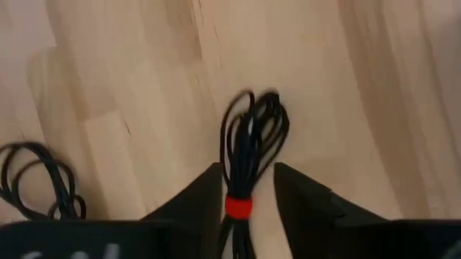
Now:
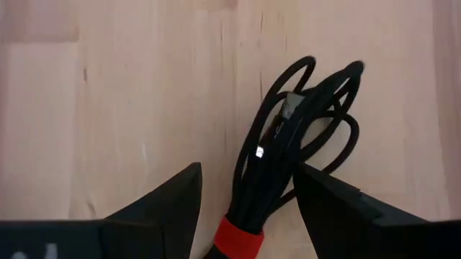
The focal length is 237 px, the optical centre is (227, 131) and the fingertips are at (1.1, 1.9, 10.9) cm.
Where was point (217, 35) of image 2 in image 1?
[196, 80]
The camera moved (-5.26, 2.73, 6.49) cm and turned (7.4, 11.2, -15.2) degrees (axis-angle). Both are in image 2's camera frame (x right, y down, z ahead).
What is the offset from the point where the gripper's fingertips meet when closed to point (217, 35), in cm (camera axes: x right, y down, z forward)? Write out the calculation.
In image 1: (196, 80)
Lens distortion: small
Without the rotation = (196, 80) rotated by (-7.4, -11.2, 15.2) degrees = (160, 97)
Disparity in y = 97 - 35 = 62 px
Pixels from centre = 97 - 131 = -34 px
Depth = (focal length × move down - pixels from centre × move ahead) / disparity = (237 × 2.73 - (-34) × 6.49) / 62 = (647.01 - (-220.66)) / 62 = 867.67 / 62 = 14.0 cm
Right of the camera = (x - centre x) × depth / focal length = (217 - 227) × 14.0 / 237 = -0.6 cm
Down from the camera = (y - centre y) × depth / focal length = (35 - 131) × 14.0 / 237 = -5.7 cm
From the fingertips = (right, down, depth) - fingertips = (-0.6, -5.7, 14.0) - (1.1, 1.9, 10.9) = (-1.7, -7.6, 3.1) cm
Between the fingers? no
